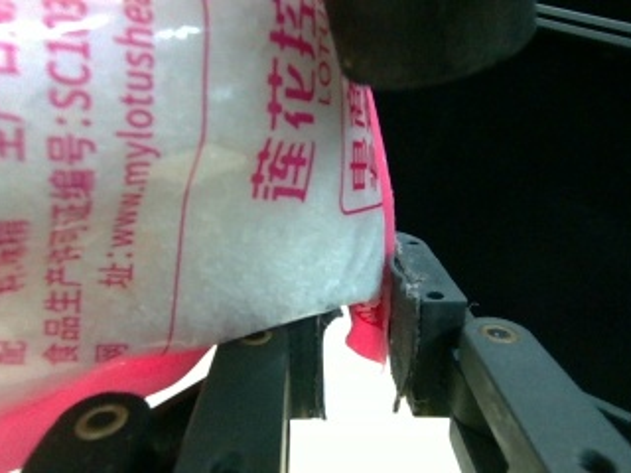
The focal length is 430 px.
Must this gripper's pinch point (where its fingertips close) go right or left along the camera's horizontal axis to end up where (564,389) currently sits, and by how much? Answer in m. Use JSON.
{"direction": "right", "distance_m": 0.025}

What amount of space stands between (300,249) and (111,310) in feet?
0.100

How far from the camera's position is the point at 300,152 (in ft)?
0.214

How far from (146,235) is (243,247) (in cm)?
1.4

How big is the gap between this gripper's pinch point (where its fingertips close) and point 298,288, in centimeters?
4.2

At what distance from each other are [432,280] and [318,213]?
0.089 ft

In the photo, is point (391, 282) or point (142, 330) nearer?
point (142, 330)

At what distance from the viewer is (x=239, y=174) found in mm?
62

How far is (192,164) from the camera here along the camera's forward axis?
0.058 m

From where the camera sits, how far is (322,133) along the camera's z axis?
66 millimetres

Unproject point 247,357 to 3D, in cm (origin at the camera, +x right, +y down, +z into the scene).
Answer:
(-1.1, 1.9, 6.7)

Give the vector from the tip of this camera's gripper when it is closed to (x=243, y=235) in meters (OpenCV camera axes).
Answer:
(-0.021, -0.008, -0.047)

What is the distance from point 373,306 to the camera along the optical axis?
8.9 cm

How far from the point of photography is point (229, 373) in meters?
0.064

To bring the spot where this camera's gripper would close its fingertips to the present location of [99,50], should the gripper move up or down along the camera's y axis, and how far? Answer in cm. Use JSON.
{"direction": "up", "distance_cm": 2.9}

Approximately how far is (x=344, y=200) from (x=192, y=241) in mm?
26

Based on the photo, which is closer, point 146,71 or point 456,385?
point 146,71

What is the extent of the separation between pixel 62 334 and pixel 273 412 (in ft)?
0.110

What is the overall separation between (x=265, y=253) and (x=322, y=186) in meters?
0.014

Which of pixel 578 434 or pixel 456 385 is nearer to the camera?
pixel 578 434

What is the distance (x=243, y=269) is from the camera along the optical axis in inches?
2.66

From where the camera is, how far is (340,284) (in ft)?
0.255

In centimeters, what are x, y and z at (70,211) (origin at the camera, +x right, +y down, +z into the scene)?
(-3.1, -0.3, 5.4)

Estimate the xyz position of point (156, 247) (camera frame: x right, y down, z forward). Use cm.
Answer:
(-2.3, 0.2, 6.1)

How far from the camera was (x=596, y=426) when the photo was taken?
0.052m
